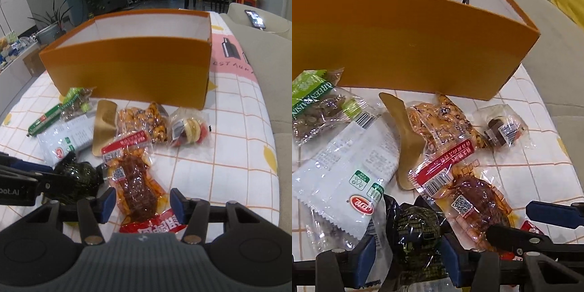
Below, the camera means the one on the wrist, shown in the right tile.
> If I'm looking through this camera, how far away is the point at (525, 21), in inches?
9.7 in
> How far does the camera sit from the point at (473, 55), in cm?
24.2 cm
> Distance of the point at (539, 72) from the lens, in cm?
44.7 cm
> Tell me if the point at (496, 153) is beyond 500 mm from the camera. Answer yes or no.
no
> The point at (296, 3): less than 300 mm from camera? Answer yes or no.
yes
